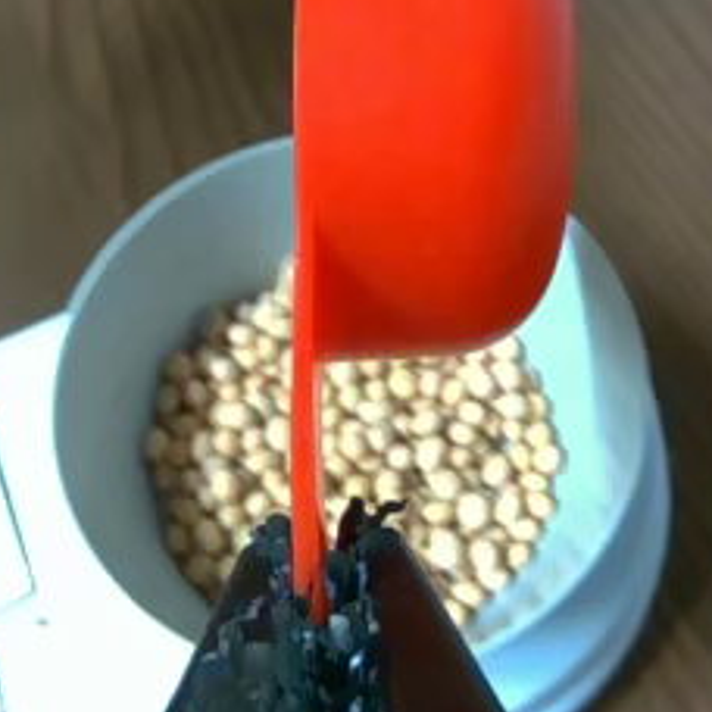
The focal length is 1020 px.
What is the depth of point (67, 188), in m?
0.35
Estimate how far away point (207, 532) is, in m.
0.22
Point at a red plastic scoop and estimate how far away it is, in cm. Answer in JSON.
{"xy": [435, 48], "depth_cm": 10.5}
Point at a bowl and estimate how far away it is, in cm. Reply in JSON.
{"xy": [192, 257], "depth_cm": 24.2}
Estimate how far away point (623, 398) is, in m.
0.20
